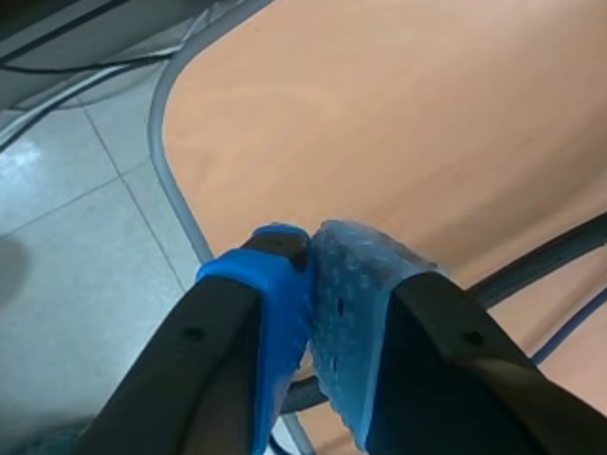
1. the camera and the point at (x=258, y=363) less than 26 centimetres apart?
yes
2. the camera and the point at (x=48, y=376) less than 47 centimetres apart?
no
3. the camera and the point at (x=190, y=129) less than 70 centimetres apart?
yes
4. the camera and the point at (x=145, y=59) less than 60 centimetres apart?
no
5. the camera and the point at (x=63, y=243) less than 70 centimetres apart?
no
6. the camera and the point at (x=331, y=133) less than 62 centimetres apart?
yes
